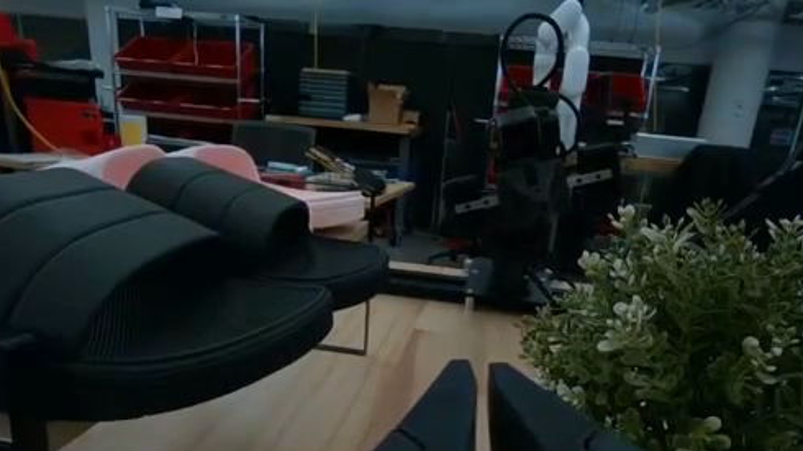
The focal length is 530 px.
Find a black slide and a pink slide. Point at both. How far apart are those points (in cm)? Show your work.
Black slide: pixel (259, 218), depth: about 26.4 cm
Pink slide: pixel (336, 207), depth: about 44.4 cm
Difference across the image: about 3.8 cm
Depth difference = 44.4 - 26.4 = 18.0 cm
Distance = sqrt(difference across the image^2 + depth difference^2) = sqrt(3.8^2 + 18.0^2) = 18.4 cm
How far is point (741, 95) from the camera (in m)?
4.240
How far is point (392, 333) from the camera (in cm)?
64.8
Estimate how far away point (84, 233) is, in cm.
18.6
